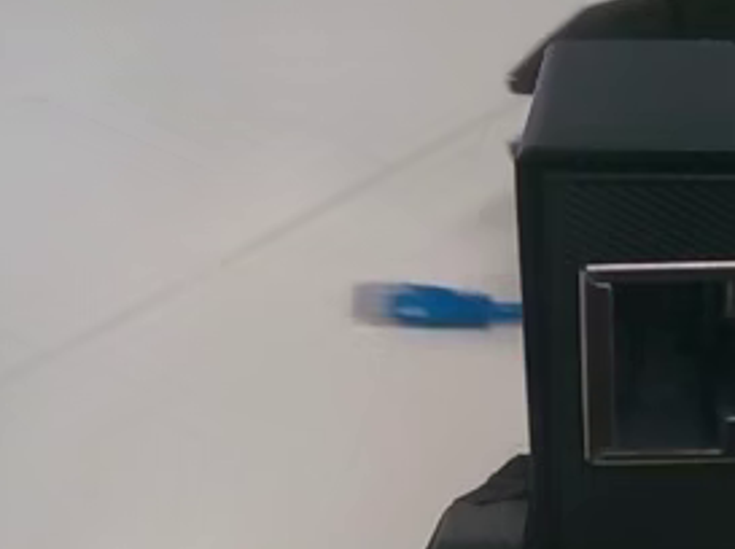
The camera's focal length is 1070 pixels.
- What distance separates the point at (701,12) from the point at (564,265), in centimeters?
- Around 22 centimeters.
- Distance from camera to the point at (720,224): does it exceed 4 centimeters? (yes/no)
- Yes
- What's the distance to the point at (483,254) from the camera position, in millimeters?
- 337 millimeters, roughly.
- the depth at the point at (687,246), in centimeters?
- The camera is 7 centimeters from the point at (687,246).
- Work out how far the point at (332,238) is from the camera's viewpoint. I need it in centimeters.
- Depth: 35 centimeters.
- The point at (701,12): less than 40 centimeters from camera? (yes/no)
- Yes
